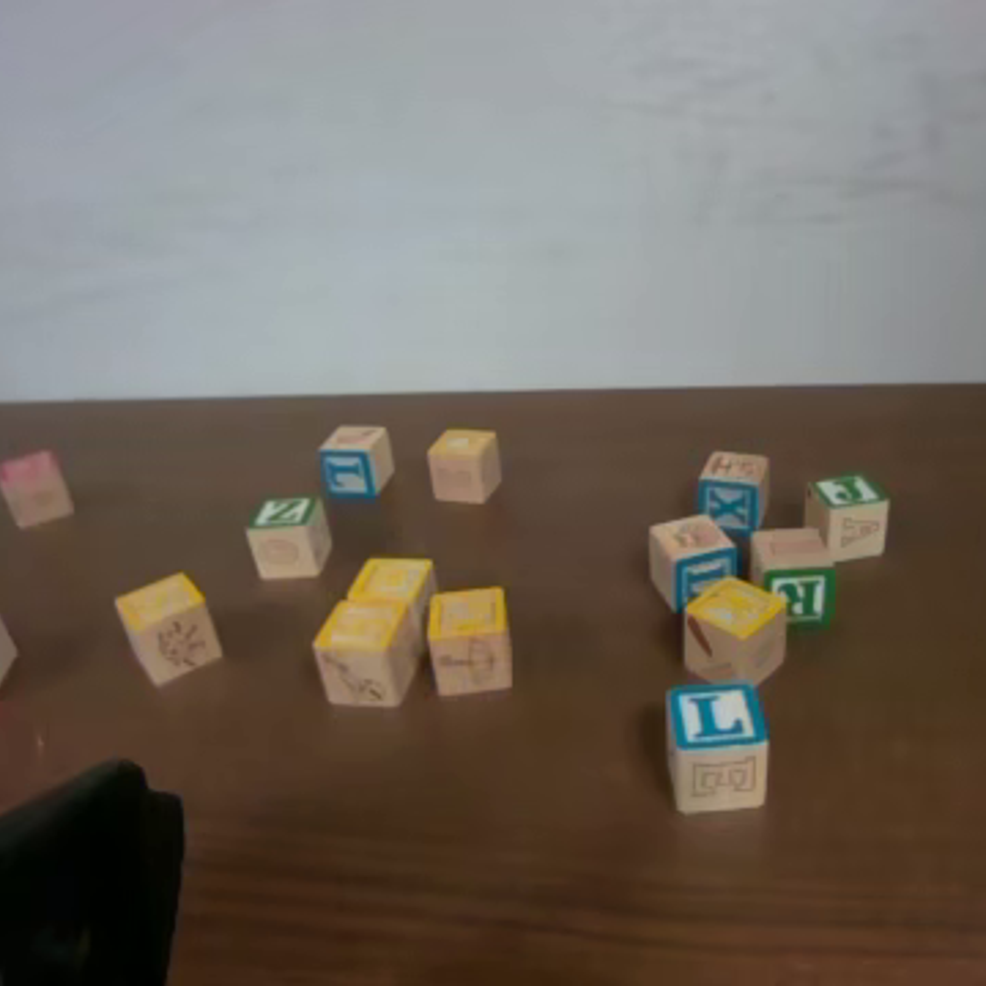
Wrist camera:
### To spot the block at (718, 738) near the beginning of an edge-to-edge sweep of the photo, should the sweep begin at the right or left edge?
right

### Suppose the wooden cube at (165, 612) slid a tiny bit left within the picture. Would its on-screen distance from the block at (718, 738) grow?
yes

